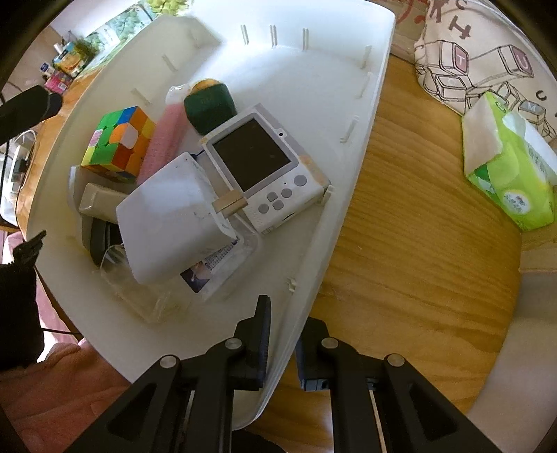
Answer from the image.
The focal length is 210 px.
<question>Looking at this photo, what's the depth of point (185,315)?
1. 130 millimeters 2. 64 millimeters</question>
<answer>1</answer>
<question>Looking at this photo, what's the depth of point (281,93)?
1. 223 millimeters 2. 149 millimeters 3. 334 millimeters 4. 501 millimeters</question>
<answer>2</answer>
<question>Looking at this photo, what's the depth of point (202,295)?
1. 242 millimeters 2. 131 millimeters 3. 821 millimeters 4. 445 millimeters</question>
<answer>2</answer>
<question>Looking at this photo, what's the depth of point (257,348)?
1. 73 millimeters 2. 17 millimeters 3. 35 millimeters</question>
<answer>1</answer>
<question>Looking at this photo, what's the depth of point (246,356)?
1. 70 millimeters 2. 15 millimeters 3. 42 millimeters 4. 25 millimeters</question>
<answer>1</answer>
<question>Looking at this photo, what's the depth of point (219,133)?
1. 194 millimeters 2. 132 millimeters</question>
<answer>2</answer>
<question>From this vantage point, how far off is point (180,309)?
1. 130 millimeters 2. 229 millimeters</question>
<answer>1</answer>
